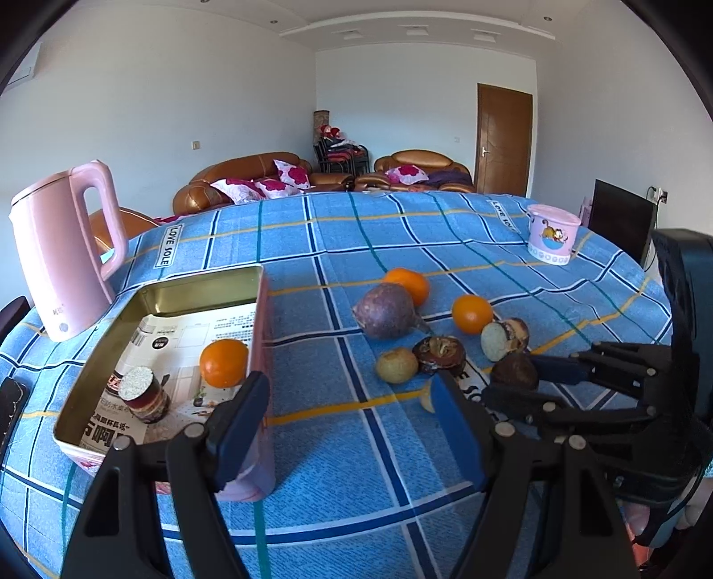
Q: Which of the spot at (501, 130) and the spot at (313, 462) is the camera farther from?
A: The spot at (501, 130).
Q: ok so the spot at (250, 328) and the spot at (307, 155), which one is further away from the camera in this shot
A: The spot at (307, 155).
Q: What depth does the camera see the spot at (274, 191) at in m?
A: 2.32 m.
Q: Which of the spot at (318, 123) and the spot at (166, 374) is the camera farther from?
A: The spot at (318, 123).
